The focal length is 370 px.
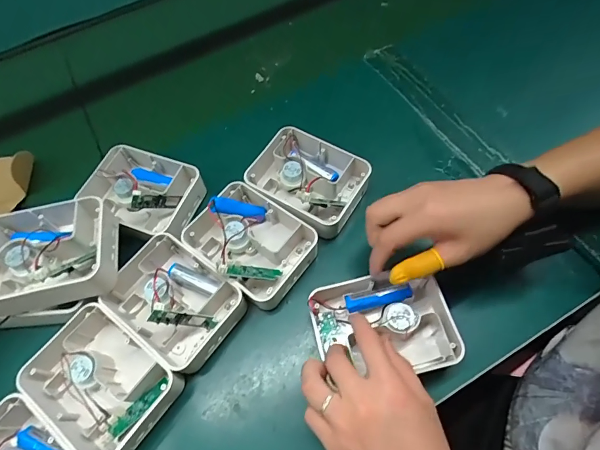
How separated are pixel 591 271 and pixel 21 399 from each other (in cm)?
57.2

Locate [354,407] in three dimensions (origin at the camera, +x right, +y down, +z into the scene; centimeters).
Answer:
(4.1, 13.8, 28.2)

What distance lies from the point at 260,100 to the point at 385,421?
45.0cm

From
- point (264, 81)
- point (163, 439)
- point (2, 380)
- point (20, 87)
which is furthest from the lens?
point (20, 87)

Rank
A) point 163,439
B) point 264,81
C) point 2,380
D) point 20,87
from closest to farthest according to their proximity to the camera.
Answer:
point 163,439, point 2,380, point 264,81, point 20,87

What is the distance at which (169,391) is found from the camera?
0.351 m

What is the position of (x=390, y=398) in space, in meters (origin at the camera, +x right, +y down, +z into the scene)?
(0.067, 0.129, 0.277)

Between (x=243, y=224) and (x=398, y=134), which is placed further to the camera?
(x=398, y=134)

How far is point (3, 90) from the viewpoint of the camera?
1074 millimetres

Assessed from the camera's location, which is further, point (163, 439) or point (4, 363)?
point (4, 363)

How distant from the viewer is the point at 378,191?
59.8 centimetres

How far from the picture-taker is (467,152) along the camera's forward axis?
48.0 centimetres

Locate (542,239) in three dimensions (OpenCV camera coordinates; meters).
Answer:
(0.218, 0.013, 0.336)

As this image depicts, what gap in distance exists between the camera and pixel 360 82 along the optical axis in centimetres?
60.3

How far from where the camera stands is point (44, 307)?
37.7 cm

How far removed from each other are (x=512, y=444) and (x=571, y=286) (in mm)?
174

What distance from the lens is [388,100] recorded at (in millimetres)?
576

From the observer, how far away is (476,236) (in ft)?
1.033

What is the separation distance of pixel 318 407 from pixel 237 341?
0.454ft

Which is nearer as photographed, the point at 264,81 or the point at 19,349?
the point at 19,349

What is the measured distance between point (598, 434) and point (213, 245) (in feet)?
1.328

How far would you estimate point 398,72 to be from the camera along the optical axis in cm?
55.2

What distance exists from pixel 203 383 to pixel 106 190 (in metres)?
0.258
